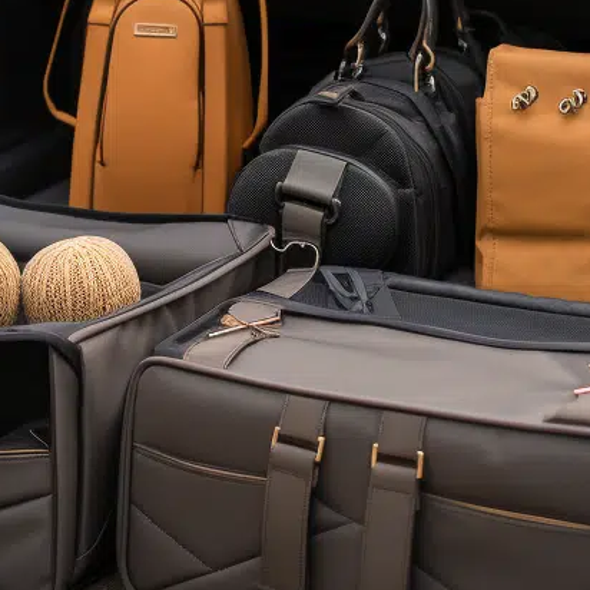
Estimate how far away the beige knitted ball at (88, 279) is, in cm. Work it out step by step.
Edges: (20, 279), (140, 279)
True span ≈ 17.5 cm
Apparent span = 140 − 20 = 120 px
Focal length ≈ 1970 px
Distance = focal length × true span ÷ apparent span = 1970 × 17.5 ÷ 120 = 287.3 cm
